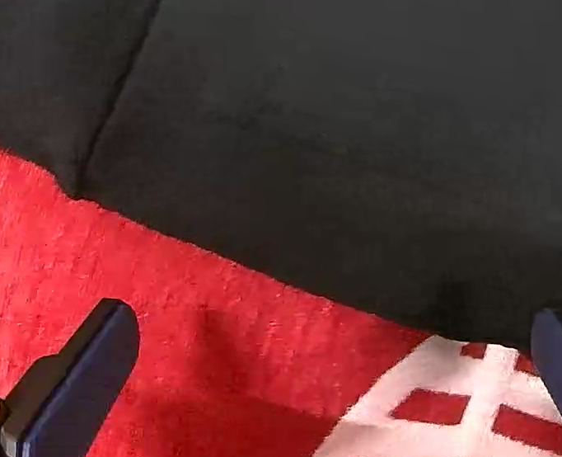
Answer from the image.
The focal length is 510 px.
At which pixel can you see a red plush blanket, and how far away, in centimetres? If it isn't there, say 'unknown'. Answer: (197, 422), 15.0 cm
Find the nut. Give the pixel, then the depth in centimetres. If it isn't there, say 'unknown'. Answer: unknown
